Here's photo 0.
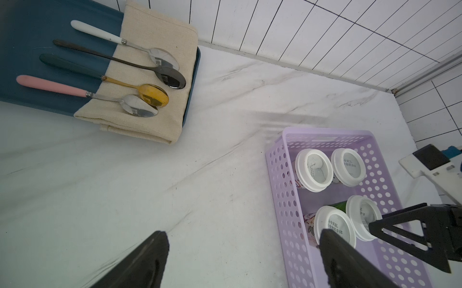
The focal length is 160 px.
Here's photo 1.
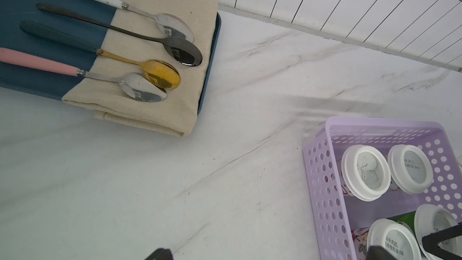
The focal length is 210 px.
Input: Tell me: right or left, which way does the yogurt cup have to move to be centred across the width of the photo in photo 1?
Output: left
